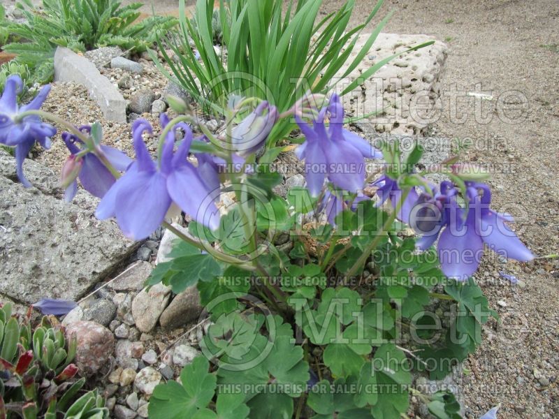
### Hey, which is nearer the camera, the spot at pixel column 340, row 348 or the purple columbine flower @ column 158, row 188?
Options: the purple columbine flower @ column 158, row 188 | the spot at pixel column 340, row 348
the purple columbine flower @ column 158, row 188

### Range to the flower bud @ column 253, row 130?
Options: 13.9 in | 29.9 in
13.9 in

### How far away from the viewer does the green plant stem @ column 75, row 133 sit?
Options: 7.2 in | 13.9 in | 1.9 in | 3.7 in
13.9 in

